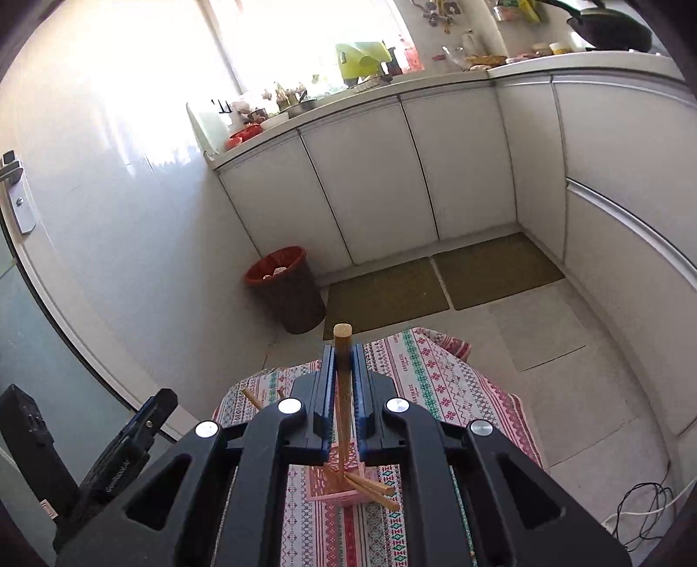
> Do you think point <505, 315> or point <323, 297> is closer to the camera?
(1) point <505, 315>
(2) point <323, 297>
(1)
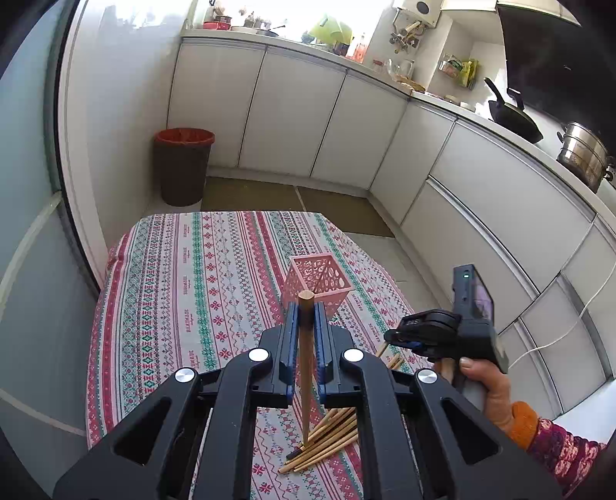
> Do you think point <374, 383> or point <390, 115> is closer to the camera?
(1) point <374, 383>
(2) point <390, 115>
(1)
